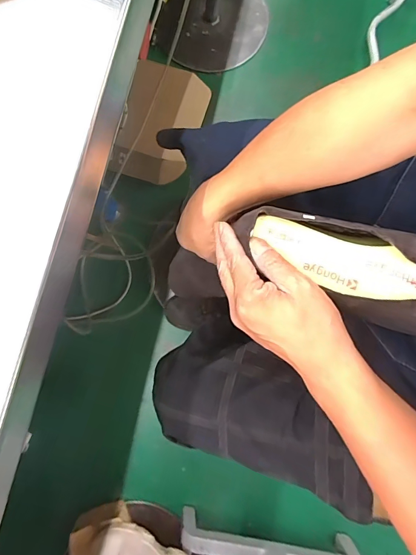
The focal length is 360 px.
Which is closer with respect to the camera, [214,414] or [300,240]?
[300,240]

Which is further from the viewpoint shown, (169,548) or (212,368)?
(169,548)

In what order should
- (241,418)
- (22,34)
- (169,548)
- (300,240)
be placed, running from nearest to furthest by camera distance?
(22,34)
(300,240)
(241,418)
(169,548)

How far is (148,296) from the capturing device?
94.5 cm

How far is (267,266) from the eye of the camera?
1.053 ft

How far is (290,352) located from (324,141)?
0.180 meters

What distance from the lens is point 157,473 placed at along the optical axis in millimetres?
989

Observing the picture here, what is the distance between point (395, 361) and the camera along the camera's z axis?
1.354 ft

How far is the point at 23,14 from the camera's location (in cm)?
23.3

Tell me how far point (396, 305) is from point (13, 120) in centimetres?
36.3

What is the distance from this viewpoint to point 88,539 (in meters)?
0.872

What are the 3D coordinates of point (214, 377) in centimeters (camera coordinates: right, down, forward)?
(0.4, 11.3, 47.7)

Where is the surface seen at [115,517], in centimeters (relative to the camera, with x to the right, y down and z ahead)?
(-21.7, 51.7, 91.5)

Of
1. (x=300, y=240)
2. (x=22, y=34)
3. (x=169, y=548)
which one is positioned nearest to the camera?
(x=22, y=34)

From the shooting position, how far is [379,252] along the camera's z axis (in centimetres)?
35.0

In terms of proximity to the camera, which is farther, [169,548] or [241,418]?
[169,548]

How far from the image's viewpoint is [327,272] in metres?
0.349

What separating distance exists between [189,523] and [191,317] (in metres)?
0.429

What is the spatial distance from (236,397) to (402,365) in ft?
0.596

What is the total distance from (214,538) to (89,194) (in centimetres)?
81.1

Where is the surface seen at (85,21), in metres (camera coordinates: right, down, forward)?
(-0.101, -0.213, 0.250)

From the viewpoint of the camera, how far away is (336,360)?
31.0cm

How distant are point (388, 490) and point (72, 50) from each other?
16.80 inches
